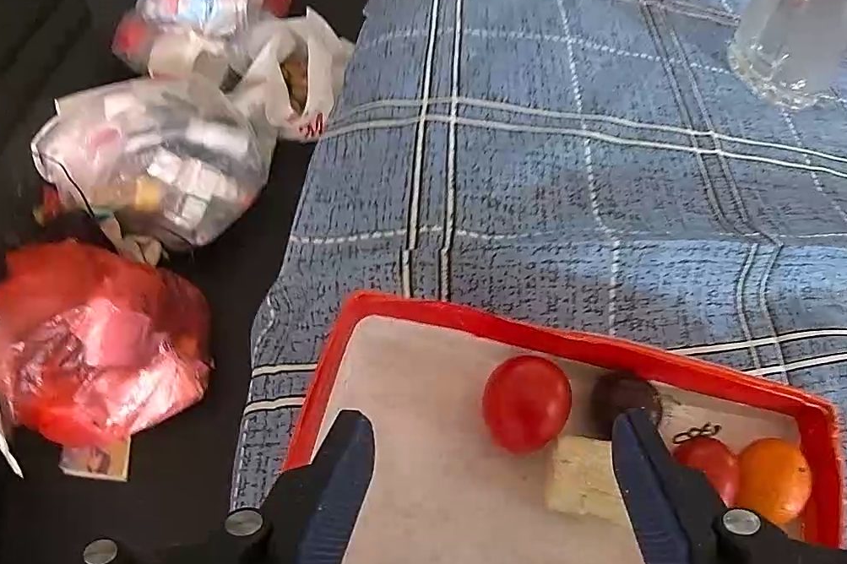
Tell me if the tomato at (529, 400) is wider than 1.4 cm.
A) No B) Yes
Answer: B
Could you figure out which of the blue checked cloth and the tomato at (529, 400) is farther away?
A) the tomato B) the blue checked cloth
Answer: B
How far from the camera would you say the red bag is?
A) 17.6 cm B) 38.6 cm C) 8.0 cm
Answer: B
